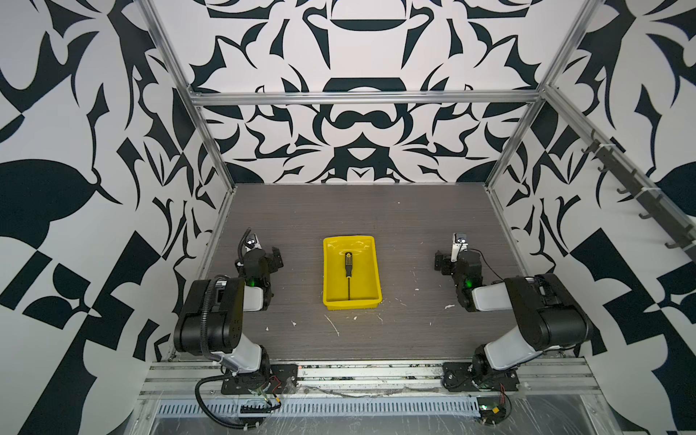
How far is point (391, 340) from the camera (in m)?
0.82
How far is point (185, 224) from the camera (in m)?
0.96
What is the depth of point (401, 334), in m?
0.84
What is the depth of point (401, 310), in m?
0.88
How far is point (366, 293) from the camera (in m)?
0.91
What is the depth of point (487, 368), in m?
0.66
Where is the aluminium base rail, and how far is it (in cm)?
(183, 381), 77.0 cm
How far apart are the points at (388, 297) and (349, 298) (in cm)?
12.5
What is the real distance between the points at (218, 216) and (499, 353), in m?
1.12
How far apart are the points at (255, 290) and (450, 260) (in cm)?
58.3
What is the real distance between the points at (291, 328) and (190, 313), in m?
0.42
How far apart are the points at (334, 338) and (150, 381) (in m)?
0.52
